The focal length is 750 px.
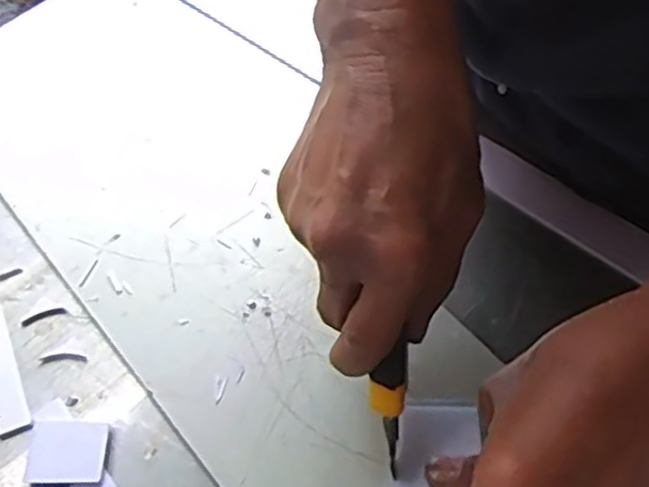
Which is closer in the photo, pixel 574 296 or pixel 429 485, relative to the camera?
pixel 429 485

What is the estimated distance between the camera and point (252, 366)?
1.195ft

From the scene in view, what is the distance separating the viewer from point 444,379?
35.8cm

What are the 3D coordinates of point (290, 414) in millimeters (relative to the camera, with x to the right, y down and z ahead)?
(-16, 80, 350)

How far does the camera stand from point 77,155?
1.471 feet

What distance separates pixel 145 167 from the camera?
440mm

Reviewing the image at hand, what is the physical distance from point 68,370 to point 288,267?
12.2cm

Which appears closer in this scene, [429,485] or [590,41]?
[590,41]

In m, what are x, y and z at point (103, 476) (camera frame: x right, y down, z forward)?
(-0.101, 0.106, 0.337)

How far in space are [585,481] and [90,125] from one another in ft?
1.16

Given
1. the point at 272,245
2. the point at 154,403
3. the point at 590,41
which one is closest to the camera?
the point at 590,41

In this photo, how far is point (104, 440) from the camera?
346 millimetres

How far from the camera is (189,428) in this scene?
348mm

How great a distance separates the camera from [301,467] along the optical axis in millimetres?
336

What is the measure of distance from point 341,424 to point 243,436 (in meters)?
0.04

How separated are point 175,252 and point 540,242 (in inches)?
7.62

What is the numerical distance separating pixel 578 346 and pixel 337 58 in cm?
14.2

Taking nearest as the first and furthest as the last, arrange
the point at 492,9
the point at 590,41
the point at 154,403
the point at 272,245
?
the point at 590,41, the point at 492,9, the point at 154,403, the point at 272,245

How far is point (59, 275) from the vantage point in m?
0.40

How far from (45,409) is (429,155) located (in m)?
0.22

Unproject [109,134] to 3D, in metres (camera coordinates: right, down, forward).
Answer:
(-0.133, -0.068, 0.459)

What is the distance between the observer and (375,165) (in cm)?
27.4
